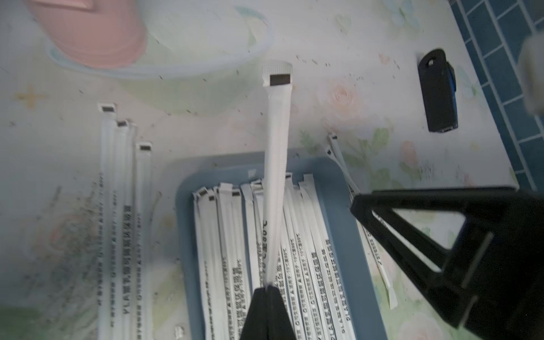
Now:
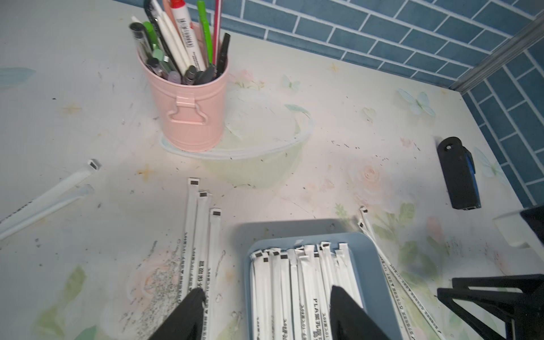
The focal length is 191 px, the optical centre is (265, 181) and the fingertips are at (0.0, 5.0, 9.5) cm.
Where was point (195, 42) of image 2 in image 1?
out of view
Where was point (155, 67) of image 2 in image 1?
out of view
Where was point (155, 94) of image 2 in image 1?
out of view
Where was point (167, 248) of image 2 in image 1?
[77, 195]
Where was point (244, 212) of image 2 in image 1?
[184, 146]
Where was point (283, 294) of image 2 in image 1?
[236, 234]
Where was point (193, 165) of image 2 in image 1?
[106, 86]
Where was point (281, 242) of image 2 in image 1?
[229, 174]
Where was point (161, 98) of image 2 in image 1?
out of view
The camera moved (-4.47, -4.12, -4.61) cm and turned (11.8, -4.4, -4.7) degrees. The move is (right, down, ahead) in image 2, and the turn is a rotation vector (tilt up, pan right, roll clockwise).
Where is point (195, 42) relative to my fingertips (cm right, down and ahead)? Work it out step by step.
Same point in image 1: out of view, so can't triangulate
Depth by eye ≈ 22.3 cm
Right of the camera ≈ -8.2 cm
Down from the camera ≈ -15.3 cm
From the fingertips = (right, down, depth) - fingertips = (-8.2, -15.3, 22.3) - (0.0, 5.0, 9.5) = (-8.2, -20.3, 12.8) cm
Between the fingers? no
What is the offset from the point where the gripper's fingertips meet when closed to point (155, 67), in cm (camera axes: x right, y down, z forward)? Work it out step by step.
Same point in image 1: out of view, so can't triangulate
Depth by eye ≈ 18.1 cm
Right of the camera ≈ -10.4 cm
Down from the camera ≈ -10.2 cm
From the fingertips = (right, down, depth) - fingertips = (-10.4, -10.2, 18.1) - (0.0, 5.0, 9.5) = (-10.4, -15.2, 8.6) cm
Between the fingers? no
